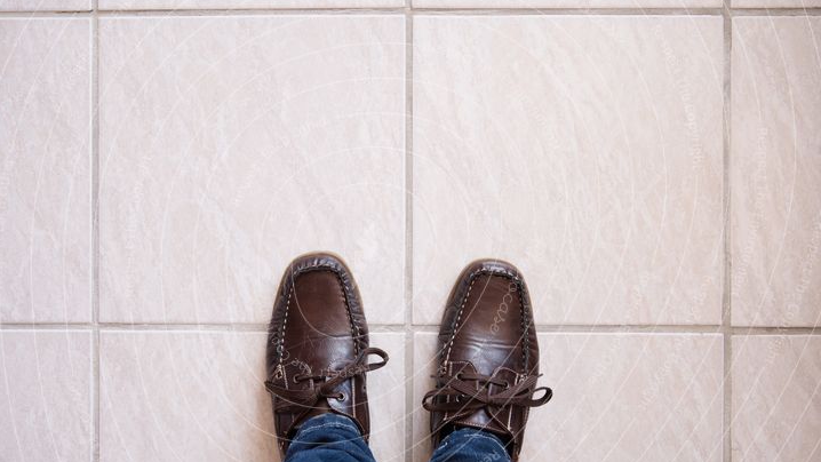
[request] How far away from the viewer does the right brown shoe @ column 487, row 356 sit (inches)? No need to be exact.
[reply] 27 in
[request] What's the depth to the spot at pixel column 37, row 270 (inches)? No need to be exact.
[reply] 27 in
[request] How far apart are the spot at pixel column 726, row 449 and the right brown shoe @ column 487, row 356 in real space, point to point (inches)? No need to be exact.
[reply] 10 in
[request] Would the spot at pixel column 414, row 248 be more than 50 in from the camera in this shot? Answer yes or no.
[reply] no
